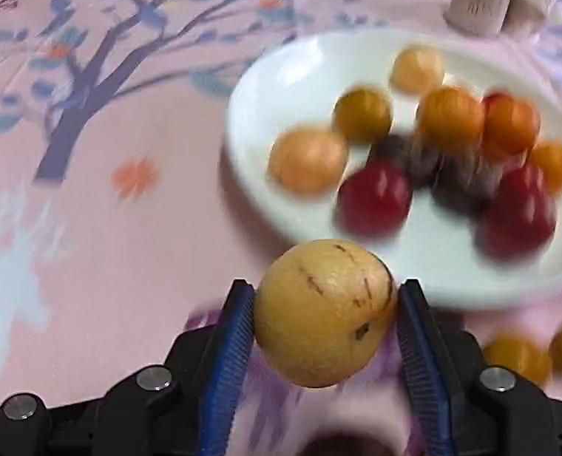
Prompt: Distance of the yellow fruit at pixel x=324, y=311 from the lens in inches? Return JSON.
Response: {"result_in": 4}

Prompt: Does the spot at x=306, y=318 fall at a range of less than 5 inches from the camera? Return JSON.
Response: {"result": true}

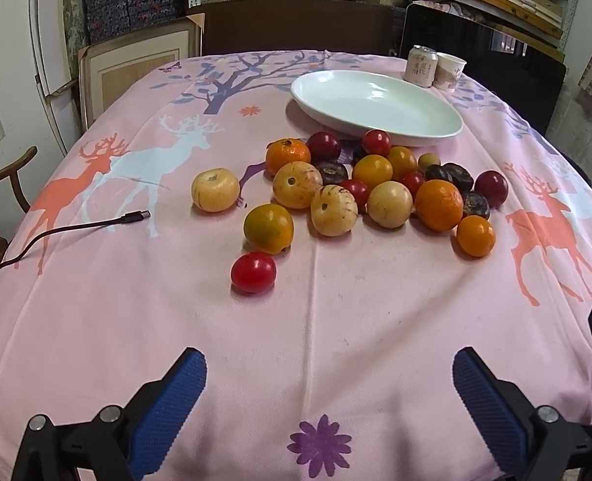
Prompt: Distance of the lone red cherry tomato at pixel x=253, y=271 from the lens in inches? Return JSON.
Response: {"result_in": 8}

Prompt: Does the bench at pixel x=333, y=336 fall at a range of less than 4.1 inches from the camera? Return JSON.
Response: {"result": false}

